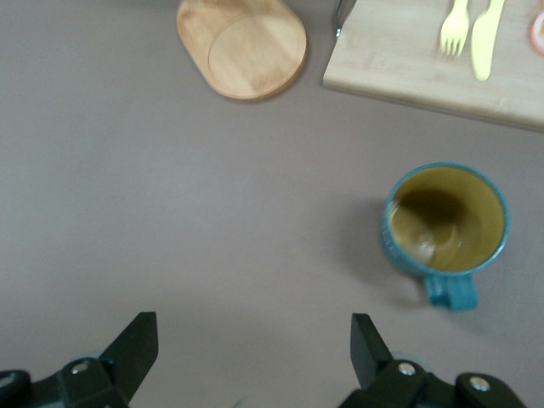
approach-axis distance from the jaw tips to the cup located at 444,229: 6.1 in
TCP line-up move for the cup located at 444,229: 6.9 in to the right, 1.1 in up
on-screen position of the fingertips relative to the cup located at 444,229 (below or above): below
